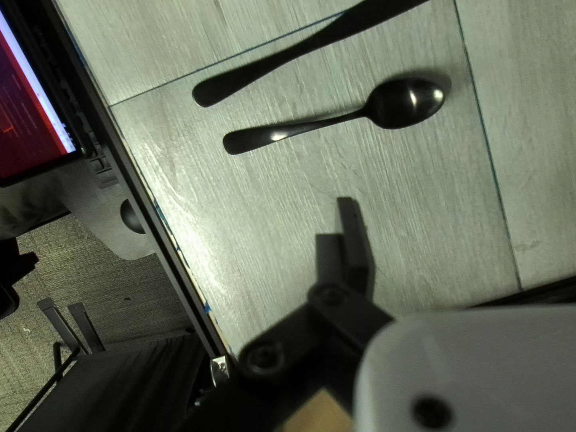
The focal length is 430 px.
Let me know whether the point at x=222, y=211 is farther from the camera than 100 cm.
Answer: No
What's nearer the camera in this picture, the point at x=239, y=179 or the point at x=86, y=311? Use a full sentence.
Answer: The point at x=239, y=179 and the point at x=86, y=311 differ in depth, and the closer of them is the point at x=239, y=179.
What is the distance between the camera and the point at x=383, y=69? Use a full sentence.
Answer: The distance from the camera to the point at x=383, y=69 comes out to 36.6 cm.
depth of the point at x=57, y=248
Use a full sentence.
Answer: The point at x=57, y=248 sits 150.2 cm from the camera.
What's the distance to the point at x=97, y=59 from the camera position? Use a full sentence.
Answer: The point at x=97, y=59 is at a depth of 37.9 cm.
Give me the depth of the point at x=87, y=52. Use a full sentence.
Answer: Judging by eye, the point at x=87, y=52 is 37.7 cm from the camera.
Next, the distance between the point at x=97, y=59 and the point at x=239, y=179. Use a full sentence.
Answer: The real-world distance between the point at x=97, y=59 and the point at x=239, y=179 is approximately 15.9 cm.
